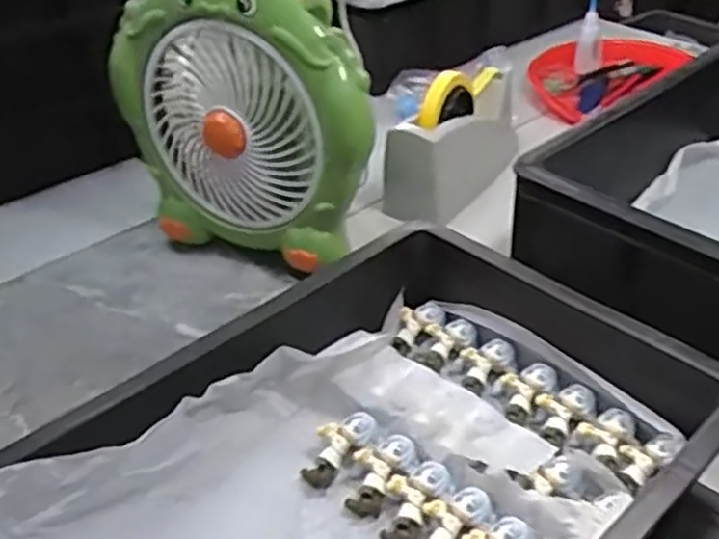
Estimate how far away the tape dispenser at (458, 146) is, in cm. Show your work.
Edge pixels: (445, 71), (445, 226)
Real size ~ 17.8 cm
Apparent size = 226 - 71 = 155 px
Focal length ~ 720 px
Depth = focal length * real size / apparent size = 720 * 17.8 / 155 = 82.7 cm
